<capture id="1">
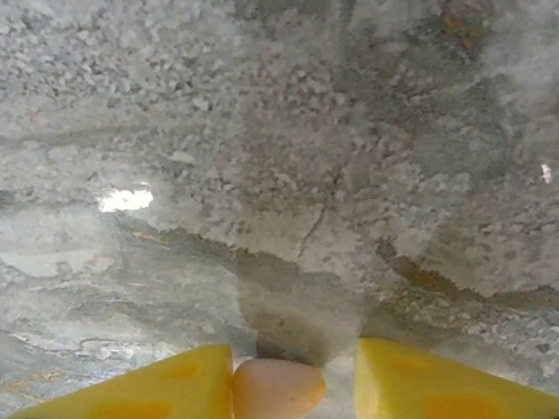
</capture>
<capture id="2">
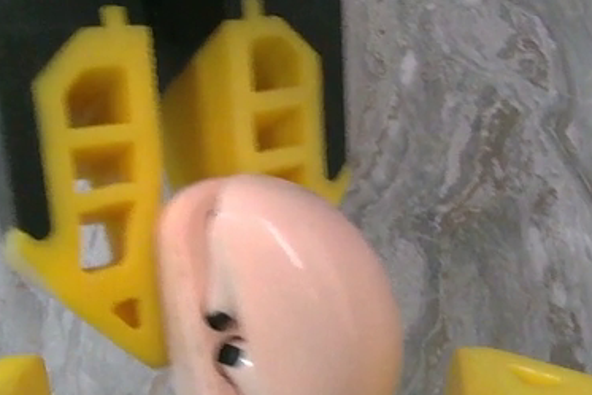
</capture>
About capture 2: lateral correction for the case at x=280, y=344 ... right 0.5 cm
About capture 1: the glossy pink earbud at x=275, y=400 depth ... 8.9 cm
